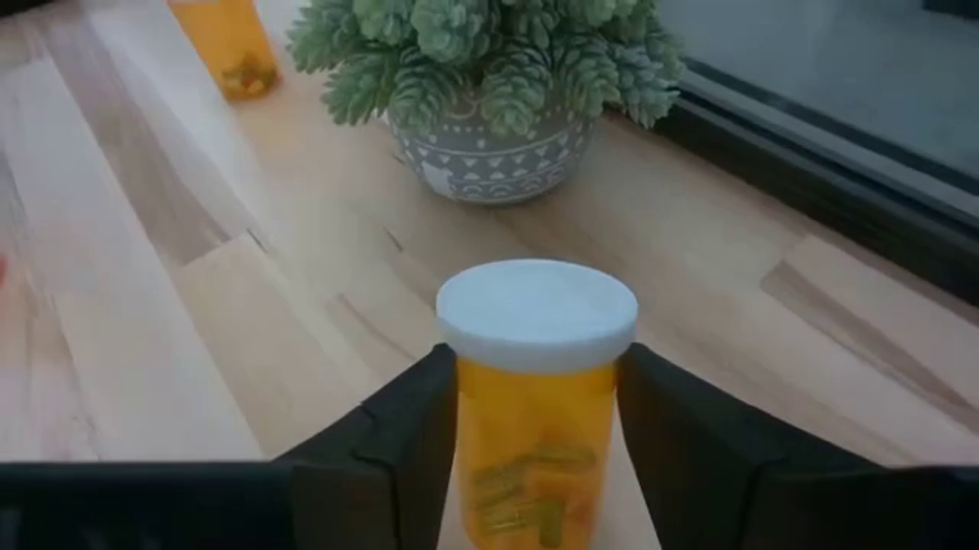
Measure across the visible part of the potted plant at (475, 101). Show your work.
Actual size ≈ 12.0 cm
Opposite edges: (325, 101), (672, 101)
Size in pixels = 672 - 325 = 347 px
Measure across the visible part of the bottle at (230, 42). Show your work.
Actual size ≈ 3.9 cm
Opposite edges: (197, 54), (262, 31)
Size in pixels = √((262 - 197)² + (54 - 31)²) = 69 px
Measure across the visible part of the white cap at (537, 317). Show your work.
Actual size ≈ 4.1 cm
Opposite edges: (438, 317), (635, 317)
Size in pixels = 635 - 438 = 197 px
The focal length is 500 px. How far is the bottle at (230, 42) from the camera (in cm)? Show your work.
Distance from the camera = focal length · actual size / size in pixels = 500 · 3.9 / 69 = 28.3 cm
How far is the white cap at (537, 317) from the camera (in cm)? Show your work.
Distance from the camera = focal length · actual size / size in pixels = 500 · 4.1 / 197 = 10.4 cm
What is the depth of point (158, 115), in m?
0.299
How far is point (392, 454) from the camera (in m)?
0.061
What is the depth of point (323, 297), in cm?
20.5
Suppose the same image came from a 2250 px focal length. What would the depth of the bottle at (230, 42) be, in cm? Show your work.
Distance from the camera = focal length · actual size / size in pixels = 2250 · 3.9 / 69 = 127.2 cm
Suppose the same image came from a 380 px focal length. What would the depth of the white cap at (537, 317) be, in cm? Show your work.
Distance from the camera = focal length · actual size / size in pixels = 380 · 4.1 / 197 = 7.9 cm
